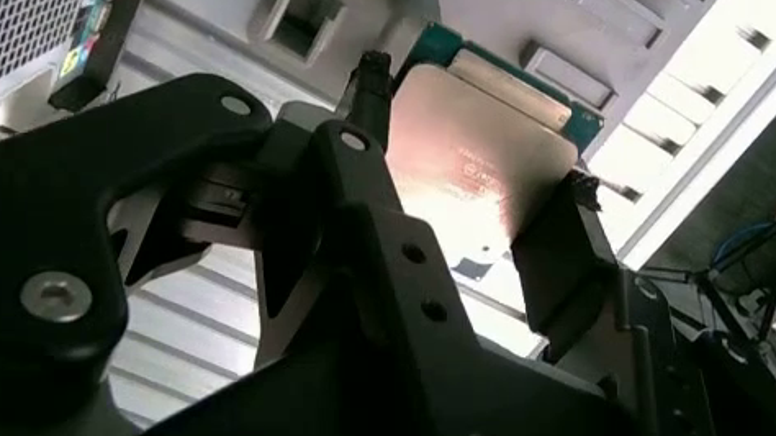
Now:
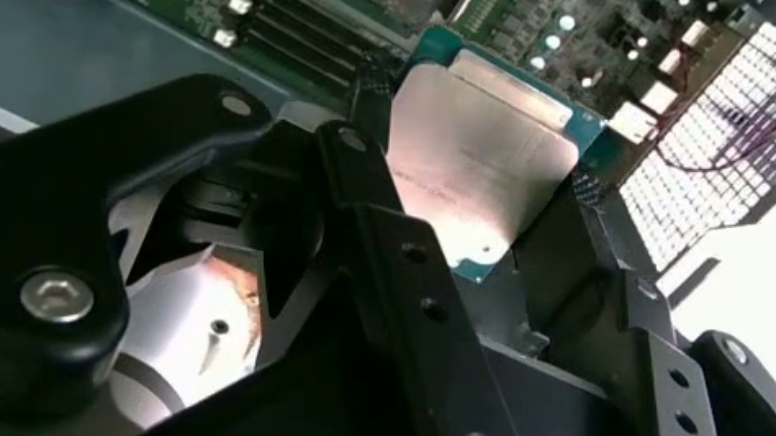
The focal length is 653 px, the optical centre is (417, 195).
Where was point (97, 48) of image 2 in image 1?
out of view
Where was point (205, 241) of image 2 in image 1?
on the gripper
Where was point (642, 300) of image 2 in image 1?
on the gripper
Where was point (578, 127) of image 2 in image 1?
moved
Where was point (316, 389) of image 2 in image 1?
on the gripper
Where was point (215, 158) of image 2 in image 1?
on the gripper
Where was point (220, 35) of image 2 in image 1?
out of view
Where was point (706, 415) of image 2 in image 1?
on the gripper
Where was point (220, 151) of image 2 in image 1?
on the gripper
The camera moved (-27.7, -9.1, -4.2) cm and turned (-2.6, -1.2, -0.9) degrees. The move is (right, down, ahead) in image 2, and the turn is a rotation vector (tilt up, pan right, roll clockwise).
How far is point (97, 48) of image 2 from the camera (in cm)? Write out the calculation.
Match in image 1: out of view, so can't triangulate
Estimated depth ≈ 30.2 cm
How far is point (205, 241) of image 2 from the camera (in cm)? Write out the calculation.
Match in image 1: it moves with the camera, so can't triangulate
Estimated depth ≈ 10.2 cm
